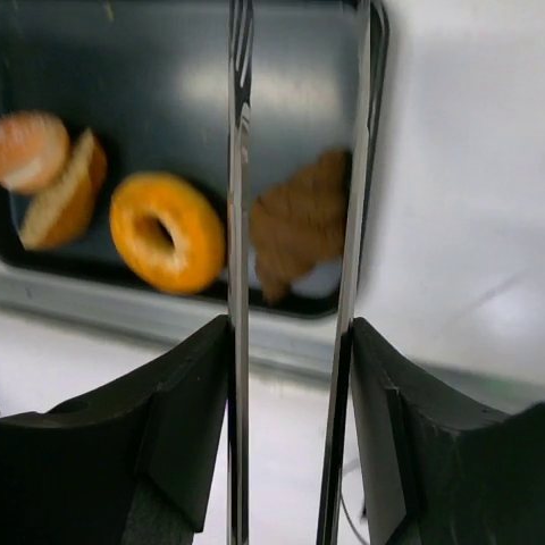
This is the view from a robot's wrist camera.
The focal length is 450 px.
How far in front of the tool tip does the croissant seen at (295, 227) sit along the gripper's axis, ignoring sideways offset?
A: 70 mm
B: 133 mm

B

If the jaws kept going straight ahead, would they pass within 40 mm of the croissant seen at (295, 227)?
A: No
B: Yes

A

